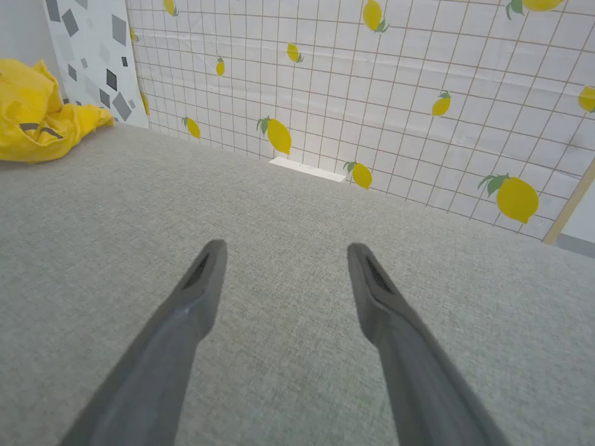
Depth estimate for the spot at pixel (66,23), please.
1.026 m
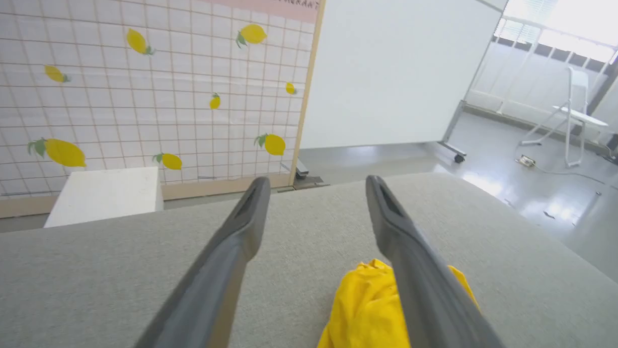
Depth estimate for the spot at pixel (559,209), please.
1.363 m
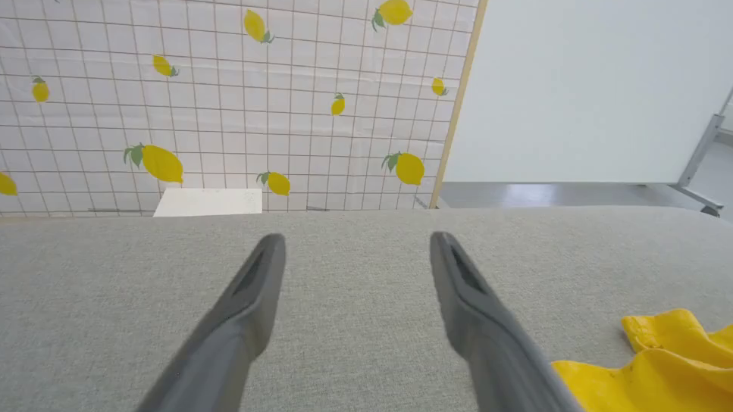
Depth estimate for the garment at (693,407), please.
0.208 m
